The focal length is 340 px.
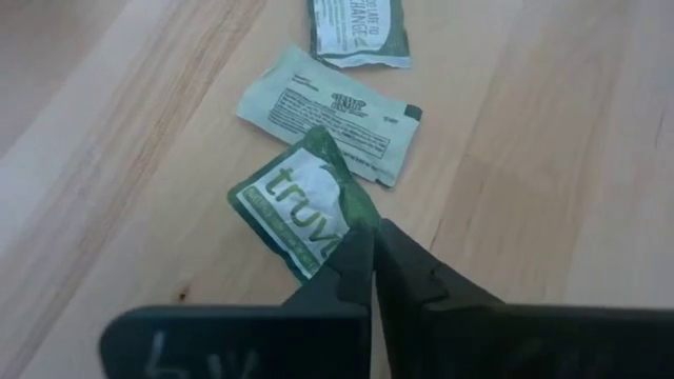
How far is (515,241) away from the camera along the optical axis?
0.375 ft

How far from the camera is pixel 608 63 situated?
0.14m

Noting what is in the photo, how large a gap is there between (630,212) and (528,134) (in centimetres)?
4.5

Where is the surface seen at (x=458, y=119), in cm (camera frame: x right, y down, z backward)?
(4.5, -2.5, -12.4)

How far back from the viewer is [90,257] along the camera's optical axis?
103mm

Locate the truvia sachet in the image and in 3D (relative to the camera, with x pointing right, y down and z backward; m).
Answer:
(300, 205), at (-0.011, 0.005, -0.108)

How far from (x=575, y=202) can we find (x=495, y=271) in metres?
0.04

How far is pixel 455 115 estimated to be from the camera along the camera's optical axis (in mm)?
124

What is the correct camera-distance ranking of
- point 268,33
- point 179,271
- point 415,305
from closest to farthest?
point 415,305 → point 179,271 → point 268,33

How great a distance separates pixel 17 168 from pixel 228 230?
70mm

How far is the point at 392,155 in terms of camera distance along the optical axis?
0.12 meters

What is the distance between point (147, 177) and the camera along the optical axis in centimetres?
11.0

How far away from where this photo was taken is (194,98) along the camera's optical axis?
11.8 centimetres

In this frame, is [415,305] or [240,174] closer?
[415,305]

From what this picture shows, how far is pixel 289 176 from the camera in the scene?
0.11 meters

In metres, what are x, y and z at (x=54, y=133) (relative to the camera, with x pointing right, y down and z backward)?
(-0.093, -0.019, -0.111)

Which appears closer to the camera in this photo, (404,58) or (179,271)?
(179,271)

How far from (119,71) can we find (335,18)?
3.14 inches
